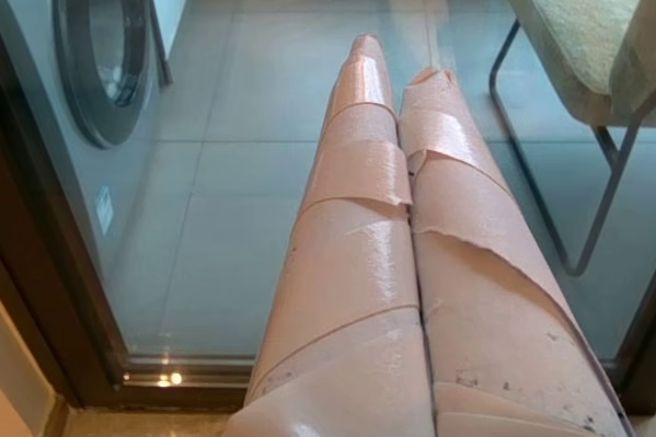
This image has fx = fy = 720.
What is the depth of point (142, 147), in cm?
96.8
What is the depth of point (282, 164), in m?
0.98
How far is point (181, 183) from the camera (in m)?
1.01
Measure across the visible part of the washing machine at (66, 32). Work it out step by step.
Physical size ≈ 17.4 cm
Edge pixels: (9, 54), (150, 0)
Size in pixels = √((150 − 9)² + (54 − 0)²) = 151 px
